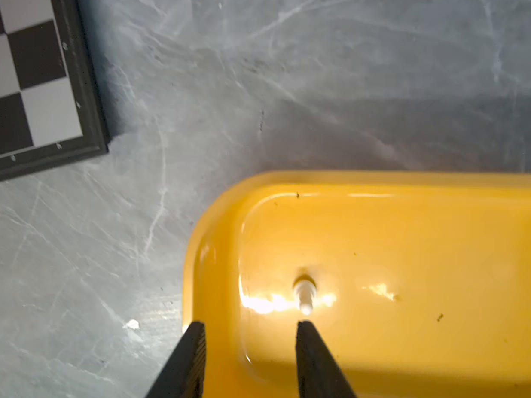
(1) In a horizontally flipped, selfie-style version of this photo, is the yellow tray located at (492, 314) on the left or right?
Solution: left
(2) Between saying the yellow tray located at (492, 314) is on the photo's right and saying it is on the photo's left, which is the mistake, the first or the second?
Solution: the second
